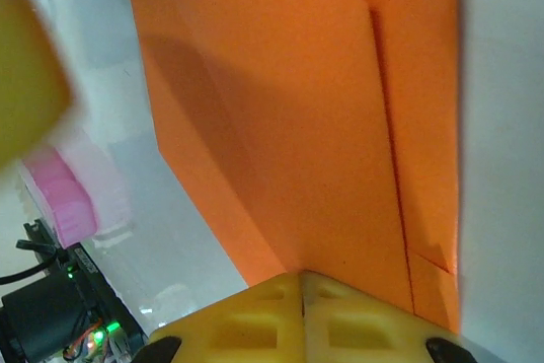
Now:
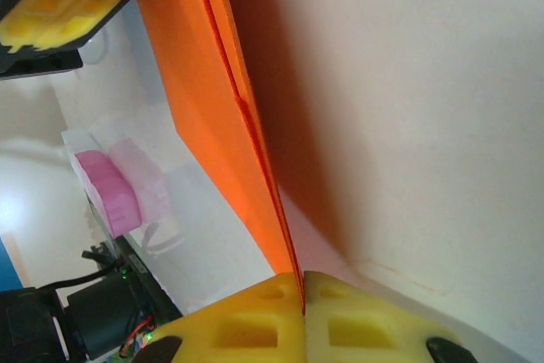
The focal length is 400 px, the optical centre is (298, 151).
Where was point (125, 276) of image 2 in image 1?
[70, 274]
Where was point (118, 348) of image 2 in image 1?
[61, 351]
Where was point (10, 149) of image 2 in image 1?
out of view
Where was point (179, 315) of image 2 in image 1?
[136, 323]
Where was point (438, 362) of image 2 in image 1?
on the gripper
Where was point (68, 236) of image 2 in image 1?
out of view
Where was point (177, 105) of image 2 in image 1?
[172, 158]
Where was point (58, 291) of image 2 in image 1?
out of view
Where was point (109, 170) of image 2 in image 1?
[58, 169]
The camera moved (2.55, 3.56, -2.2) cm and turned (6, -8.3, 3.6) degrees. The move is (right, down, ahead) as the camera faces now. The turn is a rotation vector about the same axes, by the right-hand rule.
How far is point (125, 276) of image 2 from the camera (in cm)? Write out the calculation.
Same point in image 1: (70, 274)
Lens distortion: small
Corrected for the turn = (70, 274) rotated by (-6, 8.3, -3.6) degrees = (143, 324)
Parallax in y = 324 − 276 = 48 px
Pixels from centre = 324 − 151 = 173 px
Depth = (focal length × move down − pixels from centre × move ahead) ÷ parallax = (400 × 3.56 − 173 × (-2.2)) ÷ 48 = (1424 − (-380.6)) ÷ 48 = 1804.6 ÷ 48 = 37.6 cm
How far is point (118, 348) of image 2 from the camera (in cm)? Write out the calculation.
Same point in image 1: (61, 351)
Lens distortion: small
Corrected for the turn = (61, 351) rotated by (-6, 8.3, -3.6) degrees = (136, 403)
Parallax in y = 403 − 348 = 55 px
Pixels from centre = 403 − 151 = 252 px
Depth = (focal length × move down − pixels from centre × move ahead) ÷ parallax = (400 × 3.56 − 252 × (-2.2)) ÷ 55 = (1424 − (-554.4)) ÷ 55 = 1978.4 ÷ 55 = 36.0 cm
